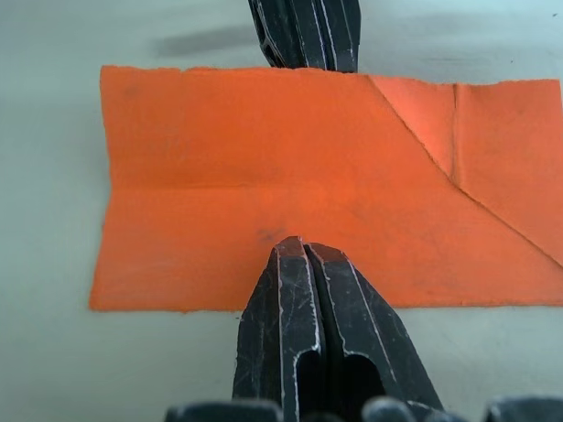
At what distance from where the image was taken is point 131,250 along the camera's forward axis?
0.352 ft

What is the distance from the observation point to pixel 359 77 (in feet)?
0.379

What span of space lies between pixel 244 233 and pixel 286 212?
14mm

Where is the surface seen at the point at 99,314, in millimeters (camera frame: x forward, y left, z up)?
(105, 54, -31)

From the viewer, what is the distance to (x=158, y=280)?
0.340 ft

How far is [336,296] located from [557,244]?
0.081 meters

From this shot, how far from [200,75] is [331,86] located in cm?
4.2

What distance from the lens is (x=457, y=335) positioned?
0.101 meters

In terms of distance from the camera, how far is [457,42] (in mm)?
156

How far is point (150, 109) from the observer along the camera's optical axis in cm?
11.1

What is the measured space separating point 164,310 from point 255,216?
0.125 feet

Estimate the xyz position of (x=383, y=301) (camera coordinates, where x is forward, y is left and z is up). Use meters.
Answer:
(0.069, -0.019, -0.017)

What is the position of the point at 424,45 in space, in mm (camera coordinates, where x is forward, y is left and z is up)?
(154, -62, 72)

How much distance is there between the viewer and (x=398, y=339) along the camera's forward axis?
0.062 meters

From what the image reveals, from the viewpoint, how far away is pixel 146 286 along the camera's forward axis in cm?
10.3

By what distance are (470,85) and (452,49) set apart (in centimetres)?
4.0

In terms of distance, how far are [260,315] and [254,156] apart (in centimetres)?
6.1

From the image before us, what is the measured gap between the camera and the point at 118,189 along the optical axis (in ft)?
0.380
